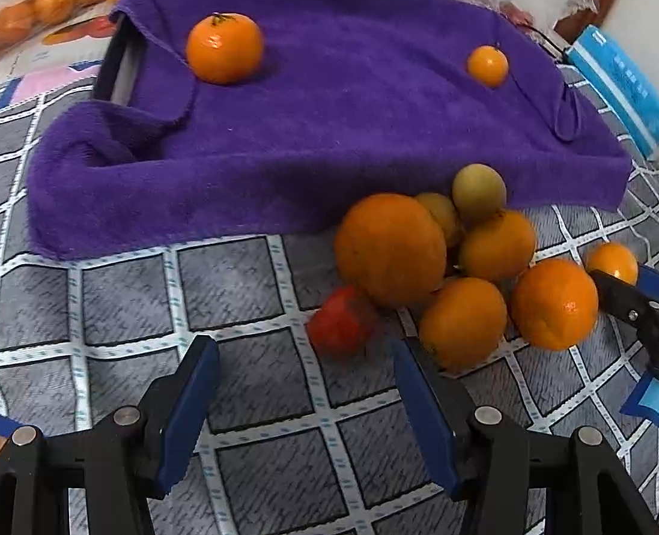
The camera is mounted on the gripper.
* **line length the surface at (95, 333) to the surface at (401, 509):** 12.4 centimeters.
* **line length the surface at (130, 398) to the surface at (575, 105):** 32.6 centimeters.
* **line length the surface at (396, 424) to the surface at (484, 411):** 5.0 centimeters.
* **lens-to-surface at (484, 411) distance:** 7.7 centimeters.
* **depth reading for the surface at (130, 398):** 10.5 centimeters.
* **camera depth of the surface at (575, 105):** 21.9 centimeters.
